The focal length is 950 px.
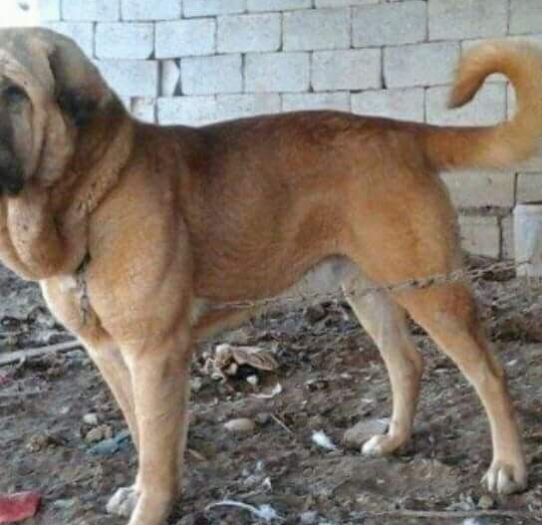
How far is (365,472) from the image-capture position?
4.02m

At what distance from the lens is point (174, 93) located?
956cm

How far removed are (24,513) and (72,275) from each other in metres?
1.05

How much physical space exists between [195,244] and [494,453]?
1491 mm

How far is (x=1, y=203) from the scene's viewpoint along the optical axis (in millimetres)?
3305

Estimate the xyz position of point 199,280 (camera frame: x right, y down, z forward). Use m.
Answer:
(-0.27, 0.07, 3.66)

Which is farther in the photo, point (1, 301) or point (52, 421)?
point (1, 301)

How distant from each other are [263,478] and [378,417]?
87cm

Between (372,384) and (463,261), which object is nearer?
(463,261)

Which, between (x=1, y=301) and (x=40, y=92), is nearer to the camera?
(x=40, y=92)

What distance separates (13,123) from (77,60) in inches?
12.9

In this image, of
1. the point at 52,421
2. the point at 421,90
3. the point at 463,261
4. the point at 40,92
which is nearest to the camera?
the point at 40,92

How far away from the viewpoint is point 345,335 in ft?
19.7

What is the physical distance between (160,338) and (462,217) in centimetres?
547

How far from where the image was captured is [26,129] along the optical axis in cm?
312

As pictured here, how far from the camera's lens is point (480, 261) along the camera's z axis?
26.5 ft

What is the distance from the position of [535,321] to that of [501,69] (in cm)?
271

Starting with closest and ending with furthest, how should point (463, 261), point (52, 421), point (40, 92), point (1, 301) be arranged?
point (40, 92)
point (463, 261)
point (52, 421)
point (1, 301)

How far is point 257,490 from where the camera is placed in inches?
153

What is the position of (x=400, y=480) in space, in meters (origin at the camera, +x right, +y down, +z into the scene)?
(0.53, 0.90, 3.95)

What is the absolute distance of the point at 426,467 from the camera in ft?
13.2

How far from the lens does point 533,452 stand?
4153mm

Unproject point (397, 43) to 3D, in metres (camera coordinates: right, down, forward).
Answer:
(1.12, -1.94, 8.48)
